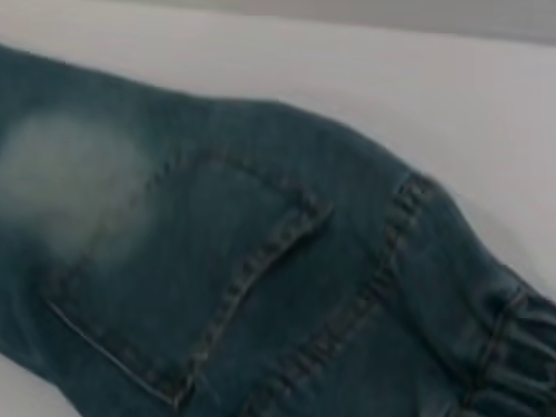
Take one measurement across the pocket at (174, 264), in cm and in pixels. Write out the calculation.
True size ≈ 12.3 cm
Endpoints: (104, 355), (253, 163)
Apparent size = √((253 - 104)² + (355 - 163)²) = 243 px
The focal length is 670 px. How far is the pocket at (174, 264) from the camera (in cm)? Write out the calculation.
Depth = focal length × true size / apparent size = 670 × 12.3 / 243 = 33.9 cm
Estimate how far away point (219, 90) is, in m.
0.407
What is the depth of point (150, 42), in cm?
45.4
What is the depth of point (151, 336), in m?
0.318
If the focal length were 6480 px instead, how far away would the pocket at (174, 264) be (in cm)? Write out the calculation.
Depth = focal length × true size / apparent size = 6480 × 12.3 / 243 = 328.0 cm
